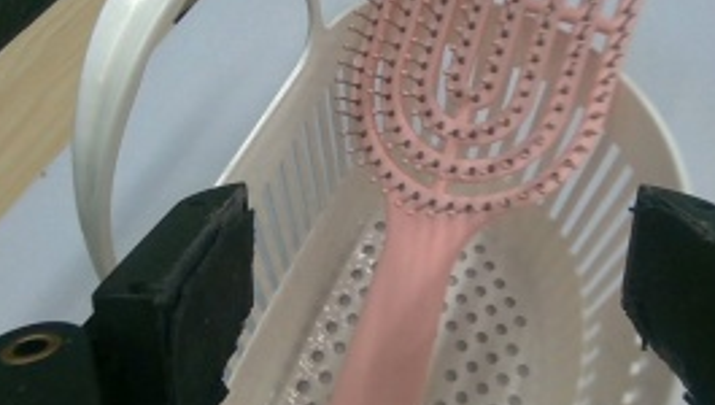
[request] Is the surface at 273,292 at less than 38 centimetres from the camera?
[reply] Yes.
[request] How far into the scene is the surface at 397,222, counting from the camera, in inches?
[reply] About 6.3 inches.
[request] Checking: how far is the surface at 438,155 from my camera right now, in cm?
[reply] Estimated at 15.6 centimetres.
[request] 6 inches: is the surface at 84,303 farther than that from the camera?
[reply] Yes.
